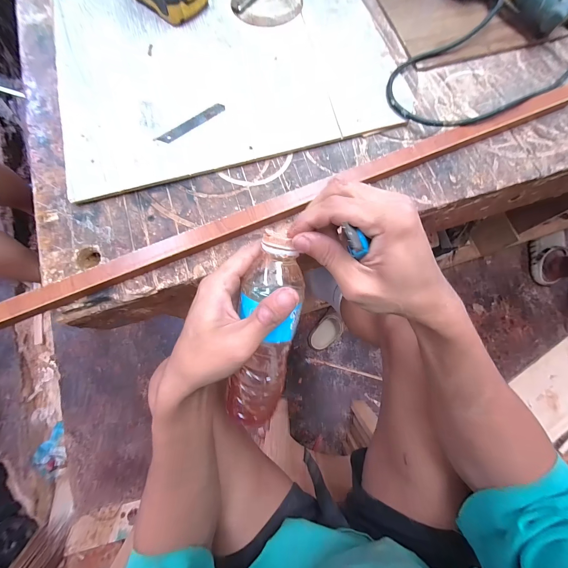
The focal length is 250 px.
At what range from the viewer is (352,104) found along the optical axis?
358 millimetres

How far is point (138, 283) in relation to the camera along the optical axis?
297 mm

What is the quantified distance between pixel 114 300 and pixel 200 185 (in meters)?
0.176

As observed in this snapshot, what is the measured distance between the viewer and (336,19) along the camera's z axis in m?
0.398

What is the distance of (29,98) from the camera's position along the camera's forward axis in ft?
1.185

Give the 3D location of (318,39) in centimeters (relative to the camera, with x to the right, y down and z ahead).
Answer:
(5.3, -37.3, 38.7)

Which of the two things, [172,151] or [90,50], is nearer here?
[172,151]

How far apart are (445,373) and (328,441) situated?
0.953 meters

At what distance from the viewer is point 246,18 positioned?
1.321ft

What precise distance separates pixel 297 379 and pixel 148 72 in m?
1.018

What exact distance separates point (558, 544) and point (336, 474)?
1.670ft

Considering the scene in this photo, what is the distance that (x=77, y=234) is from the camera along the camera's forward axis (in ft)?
1.020

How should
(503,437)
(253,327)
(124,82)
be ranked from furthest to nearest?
(124,82) → (503,437) → (253,327)

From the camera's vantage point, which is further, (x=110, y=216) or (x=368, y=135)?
(x=368, y=135)

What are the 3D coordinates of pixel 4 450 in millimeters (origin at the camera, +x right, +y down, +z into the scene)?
(-1128, 674, 1025)

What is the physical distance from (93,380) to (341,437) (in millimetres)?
1044

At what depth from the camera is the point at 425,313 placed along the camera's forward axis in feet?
0.598

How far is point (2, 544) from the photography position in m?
0.863

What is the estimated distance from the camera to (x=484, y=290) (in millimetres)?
1148

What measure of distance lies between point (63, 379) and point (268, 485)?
1215 mm

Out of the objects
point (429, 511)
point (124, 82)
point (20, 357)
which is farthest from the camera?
point (20, 357)

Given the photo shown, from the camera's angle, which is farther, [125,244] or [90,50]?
[90,50]

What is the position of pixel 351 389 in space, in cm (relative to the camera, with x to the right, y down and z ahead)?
(27.7, 43.2, 103.9)
